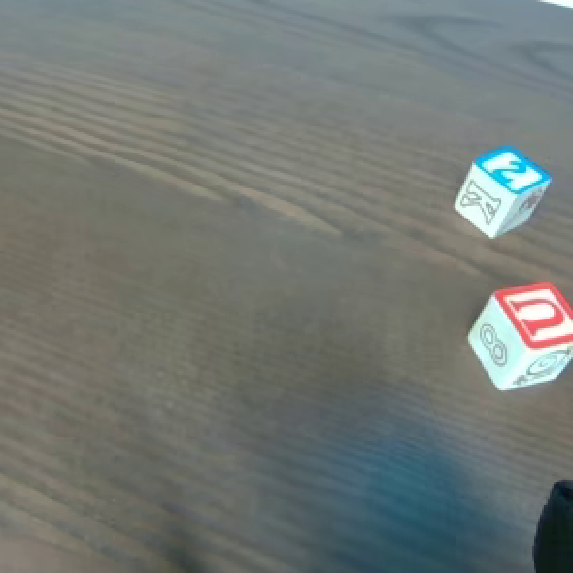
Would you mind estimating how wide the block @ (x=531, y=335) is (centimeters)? 4.2 cm
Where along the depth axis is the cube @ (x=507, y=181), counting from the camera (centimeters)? 30.7 cm
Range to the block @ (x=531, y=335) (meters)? 0.245 m
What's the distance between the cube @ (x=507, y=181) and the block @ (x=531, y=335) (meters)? 0.095 m
